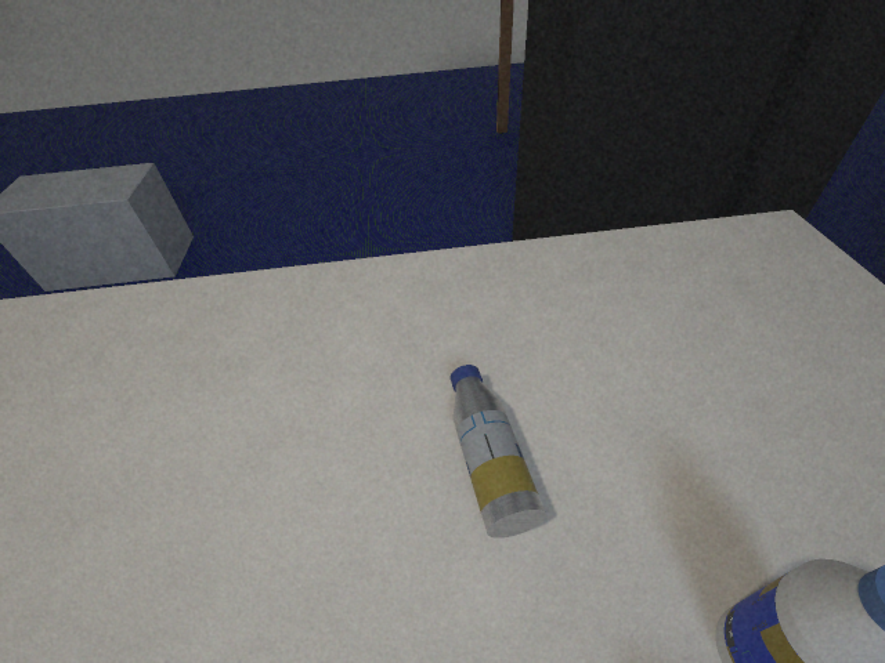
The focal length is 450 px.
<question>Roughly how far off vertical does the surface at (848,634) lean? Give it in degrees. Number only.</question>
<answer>31</answer>
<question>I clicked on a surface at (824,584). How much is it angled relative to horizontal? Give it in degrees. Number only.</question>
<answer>59</answer>
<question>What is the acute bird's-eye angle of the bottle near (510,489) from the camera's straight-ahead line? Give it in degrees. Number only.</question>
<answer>10</answer>
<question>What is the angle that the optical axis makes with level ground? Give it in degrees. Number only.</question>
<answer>46</answer>
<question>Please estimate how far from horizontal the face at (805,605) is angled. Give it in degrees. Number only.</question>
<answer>59</answer>
